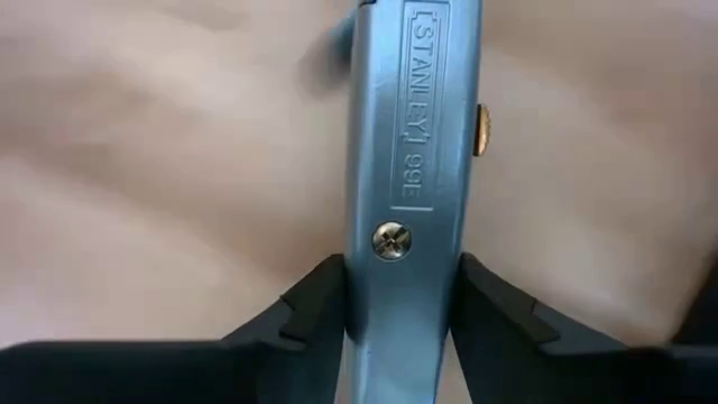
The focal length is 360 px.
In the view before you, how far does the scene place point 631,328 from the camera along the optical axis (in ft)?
0.382

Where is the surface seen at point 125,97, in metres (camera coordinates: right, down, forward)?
(-0.075, -0.034, 0.115)

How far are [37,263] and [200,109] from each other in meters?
0.075

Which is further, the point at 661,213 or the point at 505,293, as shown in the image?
the point at 661,213

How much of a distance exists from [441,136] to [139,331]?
116 millimetres

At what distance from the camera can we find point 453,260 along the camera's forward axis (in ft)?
0.280

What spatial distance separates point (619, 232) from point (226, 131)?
12.9cm

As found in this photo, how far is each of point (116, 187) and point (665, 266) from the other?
17.8 centimetres

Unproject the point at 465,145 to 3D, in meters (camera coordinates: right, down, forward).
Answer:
(0.023, -0.013, 0.079)

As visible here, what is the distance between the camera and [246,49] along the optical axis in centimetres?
11.3

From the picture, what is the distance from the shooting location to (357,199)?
84 mm

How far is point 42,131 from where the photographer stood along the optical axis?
0.116 meters

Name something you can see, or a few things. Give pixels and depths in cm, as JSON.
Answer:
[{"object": "screw", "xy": [392, 238], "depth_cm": 8.4}, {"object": "grey Stanley utility knife", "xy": [410, 134], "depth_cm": 7.8}]

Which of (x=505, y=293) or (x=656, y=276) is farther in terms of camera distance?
(x=656, y=276)

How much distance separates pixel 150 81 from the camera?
0.375 ft

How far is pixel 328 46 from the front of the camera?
0.112 m

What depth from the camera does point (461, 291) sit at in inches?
3.44
